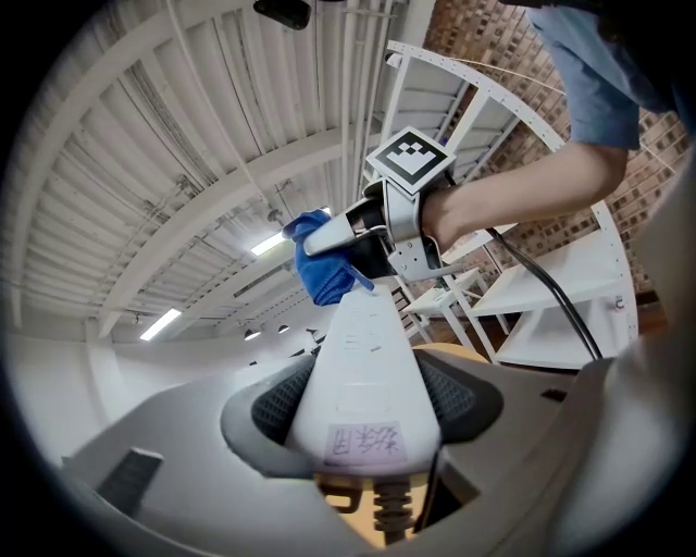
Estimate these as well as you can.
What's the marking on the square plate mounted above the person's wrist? It's a black and white fiducial-style marker with a blocky pattern.
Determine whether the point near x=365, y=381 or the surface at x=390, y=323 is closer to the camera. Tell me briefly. I'd say the point near x=365, y=381.
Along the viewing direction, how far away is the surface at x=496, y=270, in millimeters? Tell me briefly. The camera is 1365 millimetres from the surface at x=496, y=270.
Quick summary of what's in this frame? A fisheye view looks up past a white device in a gripper toward someone's arm with a second gripper holding a blue cloth, with white shelving, a brick wall and a white beamed ceiling behind.
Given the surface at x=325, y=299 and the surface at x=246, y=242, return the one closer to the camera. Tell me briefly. The surface at x=325, y=299 is the nearer one.
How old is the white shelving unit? Can't tell its age from the photo.
